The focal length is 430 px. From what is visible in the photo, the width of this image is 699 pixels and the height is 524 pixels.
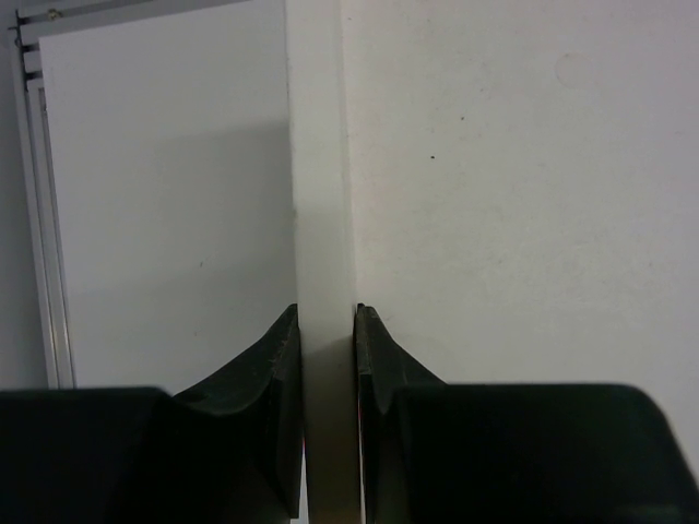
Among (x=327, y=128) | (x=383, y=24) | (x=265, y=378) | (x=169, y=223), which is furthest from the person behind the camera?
(x=169, y=223)

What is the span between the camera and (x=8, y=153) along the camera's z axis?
46.5cm

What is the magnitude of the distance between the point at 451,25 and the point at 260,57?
307mm

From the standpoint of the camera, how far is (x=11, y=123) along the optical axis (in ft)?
1.509

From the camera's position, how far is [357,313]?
0.134 meters

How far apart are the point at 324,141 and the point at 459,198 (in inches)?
2.29

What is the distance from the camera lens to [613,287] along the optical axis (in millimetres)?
151

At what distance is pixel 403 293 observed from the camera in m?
0.152

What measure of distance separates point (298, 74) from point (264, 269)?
11.74 inches

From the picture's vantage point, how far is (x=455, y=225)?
151mm

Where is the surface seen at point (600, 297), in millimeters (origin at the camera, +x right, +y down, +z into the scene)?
(88, 13, 151)

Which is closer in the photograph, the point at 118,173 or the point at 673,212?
the point at 673,212

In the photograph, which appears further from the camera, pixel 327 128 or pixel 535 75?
pixel 535 75

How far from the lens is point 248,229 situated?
402mm

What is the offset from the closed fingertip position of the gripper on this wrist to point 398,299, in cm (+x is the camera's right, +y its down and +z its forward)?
(2.2, -0.5, 0.3)

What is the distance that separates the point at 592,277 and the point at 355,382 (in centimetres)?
11.1

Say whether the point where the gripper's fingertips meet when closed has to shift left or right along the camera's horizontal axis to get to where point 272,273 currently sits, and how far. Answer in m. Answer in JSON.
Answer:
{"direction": "left", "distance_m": 0.069}

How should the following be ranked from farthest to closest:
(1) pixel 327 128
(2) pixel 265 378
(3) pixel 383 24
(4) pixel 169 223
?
1. (4) pixel 169 223
2. (3) pixel 383 24
3. (1) pixel 327 128
4. (2) pixel 265 378

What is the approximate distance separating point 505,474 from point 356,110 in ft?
0.456

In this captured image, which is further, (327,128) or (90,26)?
(90,26)

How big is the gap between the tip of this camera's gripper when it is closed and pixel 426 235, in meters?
0.043

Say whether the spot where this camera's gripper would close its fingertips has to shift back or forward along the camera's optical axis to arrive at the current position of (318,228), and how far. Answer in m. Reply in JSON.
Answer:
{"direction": "back", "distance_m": 0.033}

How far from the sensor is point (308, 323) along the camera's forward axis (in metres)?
0.115

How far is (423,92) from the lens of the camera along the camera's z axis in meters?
0.150

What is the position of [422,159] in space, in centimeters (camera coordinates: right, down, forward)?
(2.4, -3.6, 15.1)

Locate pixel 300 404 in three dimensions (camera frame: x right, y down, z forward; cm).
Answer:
(-1.0, 2.6, 7.7)
